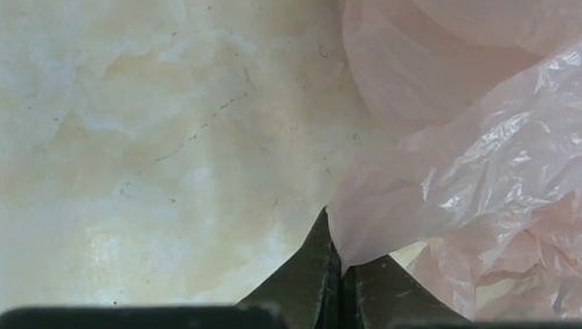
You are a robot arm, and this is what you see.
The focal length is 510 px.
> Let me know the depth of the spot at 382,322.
7.6cm
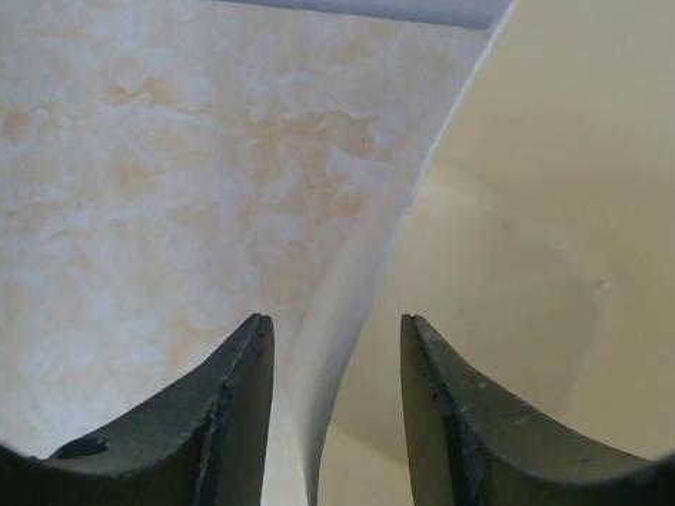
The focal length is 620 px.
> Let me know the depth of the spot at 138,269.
36.5cm
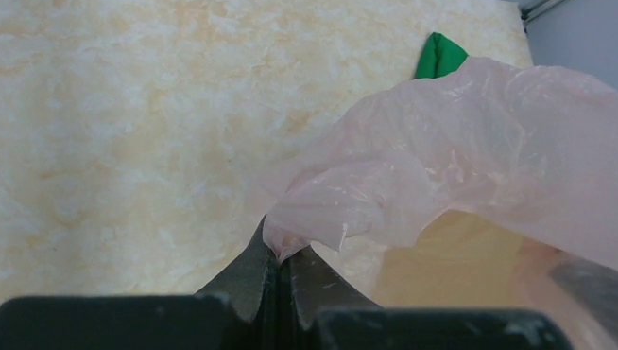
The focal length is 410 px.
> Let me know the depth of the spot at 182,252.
48.3cm
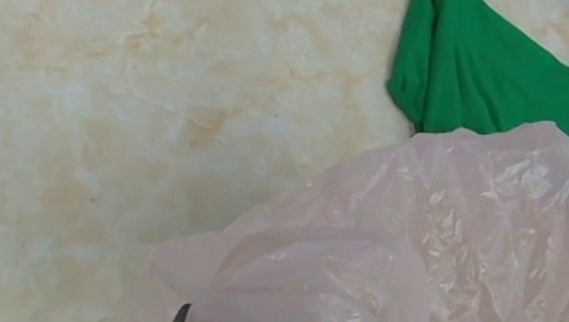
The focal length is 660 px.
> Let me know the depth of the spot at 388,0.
70.4cm
